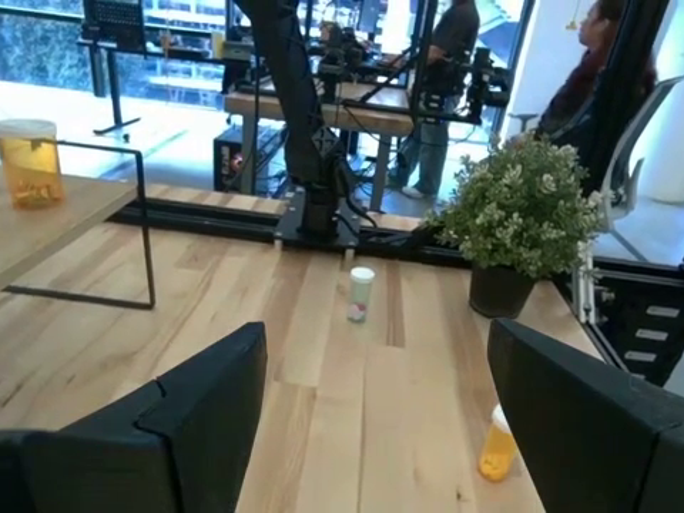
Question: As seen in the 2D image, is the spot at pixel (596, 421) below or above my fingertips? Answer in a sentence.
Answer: In the 2D image, the spot at pixel (596, 421) is below the fingertips.

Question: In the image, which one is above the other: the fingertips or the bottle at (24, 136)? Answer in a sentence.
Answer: The bottle at (24, 136) appears above the fingertips in the image.

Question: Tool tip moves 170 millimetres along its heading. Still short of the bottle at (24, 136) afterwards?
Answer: yes

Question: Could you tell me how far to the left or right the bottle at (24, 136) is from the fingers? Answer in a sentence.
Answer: The side offset from the fingertips to the bottle at (24, 136) works out to 0.251 metres to the left.

